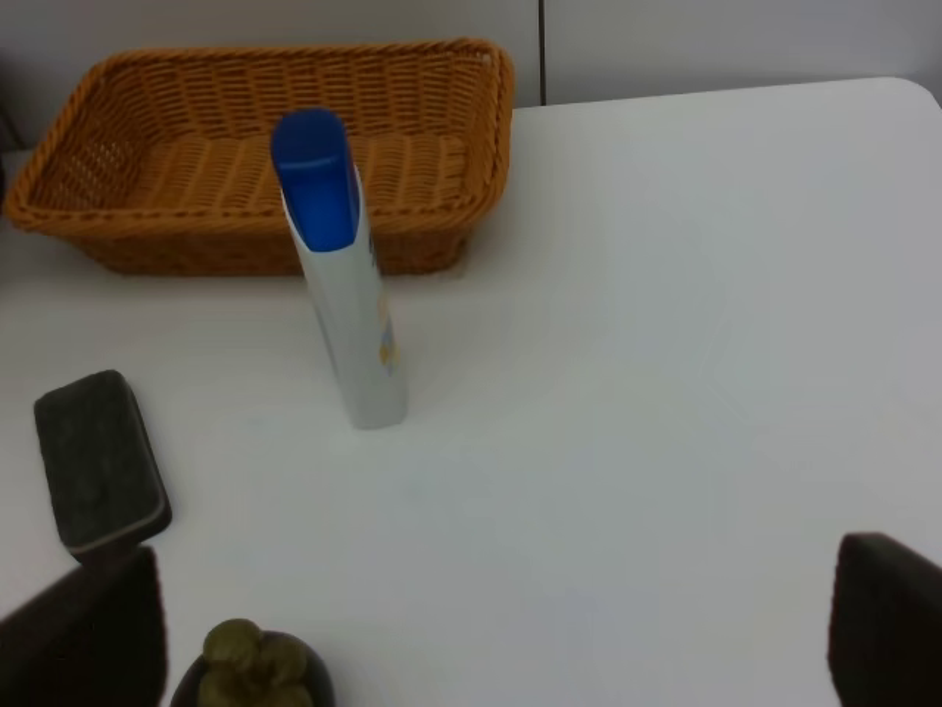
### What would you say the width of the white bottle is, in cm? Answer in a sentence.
Edge to edge, the white bottle spans 3.2 cm.

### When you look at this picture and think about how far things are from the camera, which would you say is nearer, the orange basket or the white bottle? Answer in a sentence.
Between the orange basket and the white bottle, the lens is nearest to the white bottle.

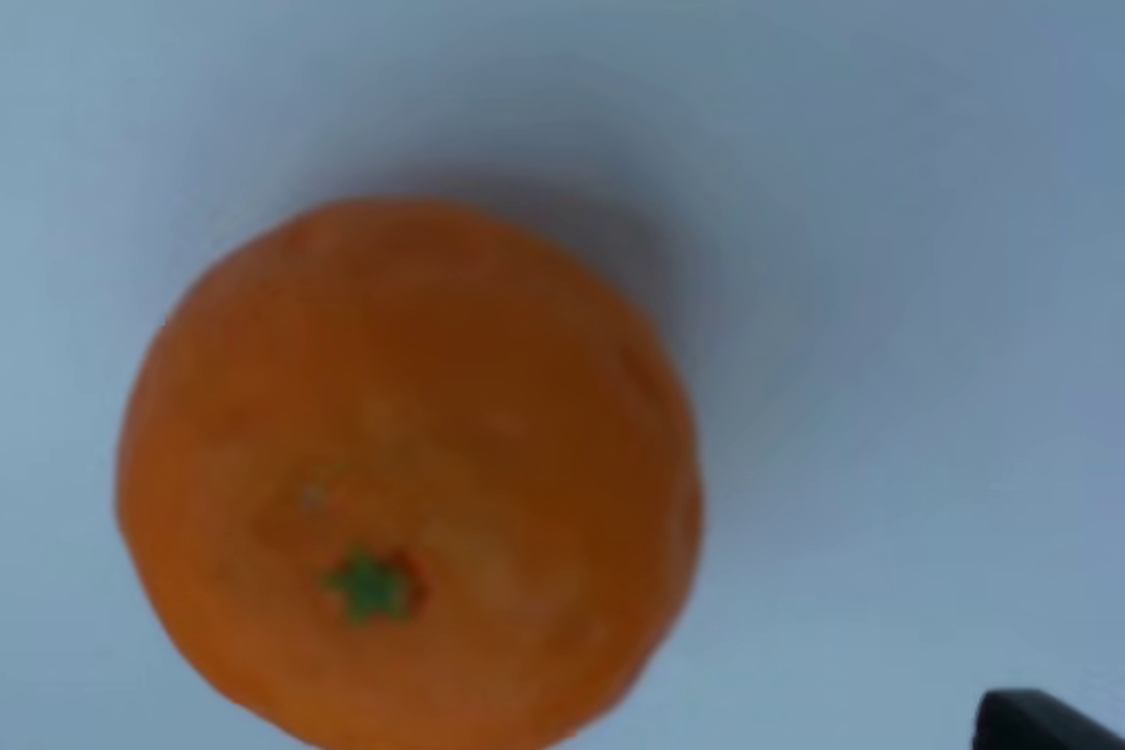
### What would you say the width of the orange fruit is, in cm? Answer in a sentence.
Edge to edge, the orange fruit spans 7.4 cm.

